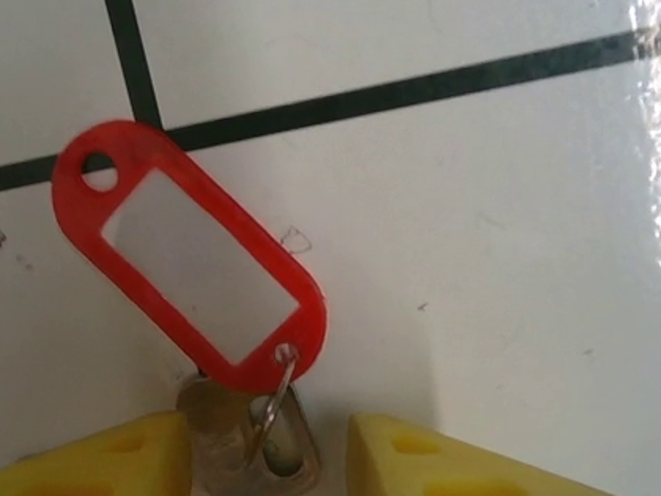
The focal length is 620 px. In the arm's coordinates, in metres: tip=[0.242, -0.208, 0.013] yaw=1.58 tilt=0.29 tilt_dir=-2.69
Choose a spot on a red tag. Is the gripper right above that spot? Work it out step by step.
Red tag: at (188, 257)
Spot straight below the gripper: (273, 424)
Error right in the picture ≈ -0.014 m
Error up in the picture ≈ 0.027 m
Picture right, in the arm's axes = (cos(yaw), sin(yaw)) = (cos(1.58), sin(1.58)) = (-0.009, 1.000)
Picture up, in the arm's axes = (-sin(yaw), cos(yaw)) = (-1.000, -0.009)
Move = error right × picture right + error up × picture up = -0.014 × (-0.009, 1.000) + 0.027 × (-1.000, -0.009) = (-0.027, -0.014) m
New position = tip + move = (0.242, -0.208) + (-0.027, -0.014) = (0.215, -0.222) m
Distance to move = √((-0.027)² + (-0.014)²) = 0.030 m
Lined up (within 0.02 m)? 0.030 ≥ 0.02, so no
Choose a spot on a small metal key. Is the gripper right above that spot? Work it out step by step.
Small metal key: at (232, 441)
Spot straight below the gripper: (273, 424)
Error right in the picture ≈ -0.007 m
Error up in the picture ≈ -0.004 m
Picture right, in the arm's axes = (cos(yaw), sin(yaw)) = (cos(1.58), sin(1.58)) = (-0.009, 1.000)
Picture up, in the arm's axes = (-sin(yaw), cos(yaw)) = (-1.000, -0.009)
Move = error right × picture right + error up × picture up = -0.007 × (-0.009, 1.000) + (-0.004) × (-1.000, -0.009) = (0.004, -0.007) m
New position = tip + move = (0.242, -0.208) + (0.004, -0.007) = (0.246, -0.215) m
Distance to move = √(0.004² + (-0.007)²) = 0.008 m
Lined up (within 0.02 m)? 0.008 < 0.02, so yes
